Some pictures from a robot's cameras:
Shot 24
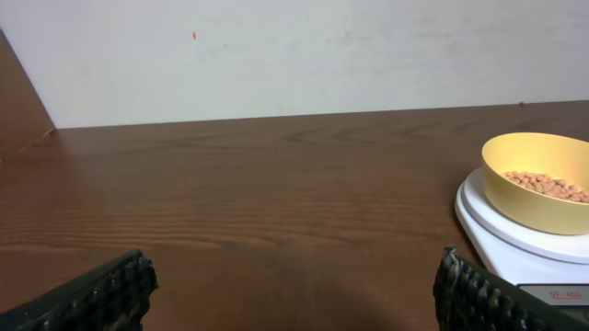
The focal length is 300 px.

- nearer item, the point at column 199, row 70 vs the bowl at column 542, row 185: The bowl at column 542, row 185
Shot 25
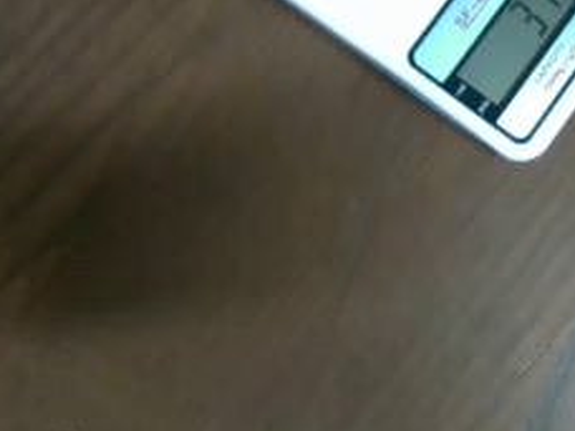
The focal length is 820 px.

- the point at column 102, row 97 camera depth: 350 mm
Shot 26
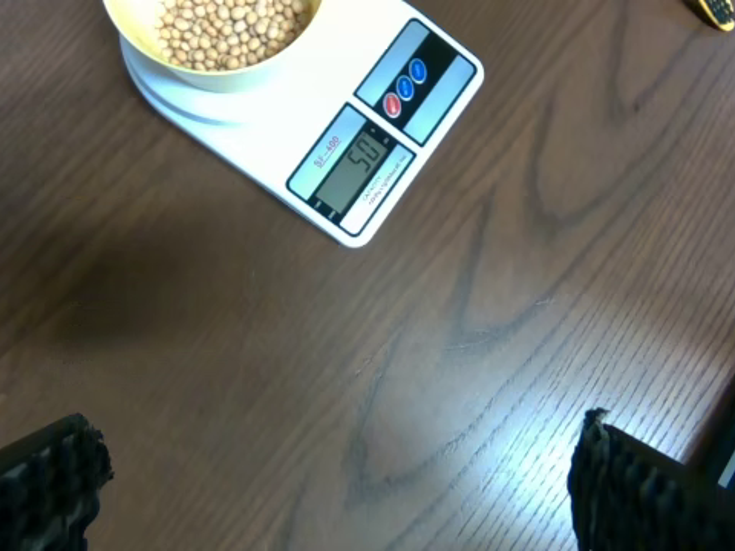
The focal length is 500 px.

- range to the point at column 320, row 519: 301 mm
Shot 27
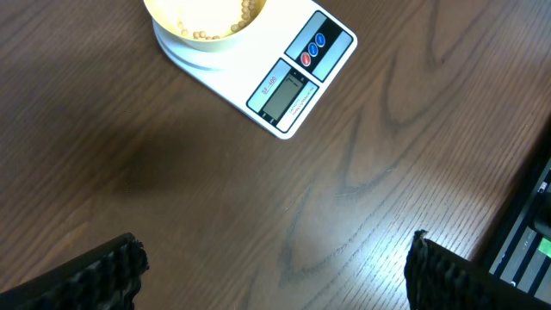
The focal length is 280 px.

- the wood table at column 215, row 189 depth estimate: 314 mm
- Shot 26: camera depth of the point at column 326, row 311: 317 mm
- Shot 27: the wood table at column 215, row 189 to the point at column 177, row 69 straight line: 149 mm
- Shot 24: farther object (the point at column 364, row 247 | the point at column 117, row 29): The point at column 117, row 29
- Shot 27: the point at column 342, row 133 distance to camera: 327 mm
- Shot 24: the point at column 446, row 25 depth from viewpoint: 519 mm
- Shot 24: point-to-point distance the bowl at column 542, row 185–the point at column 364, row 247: 184 mm
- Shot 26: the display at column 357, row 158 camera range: 312 mm
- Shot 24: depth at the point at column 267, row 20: 523 mm
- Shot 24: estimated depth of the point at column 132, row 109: 616 mm
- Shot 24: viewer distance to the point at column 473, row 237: 287 mm
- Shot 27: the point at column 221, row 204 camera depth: 312 mm
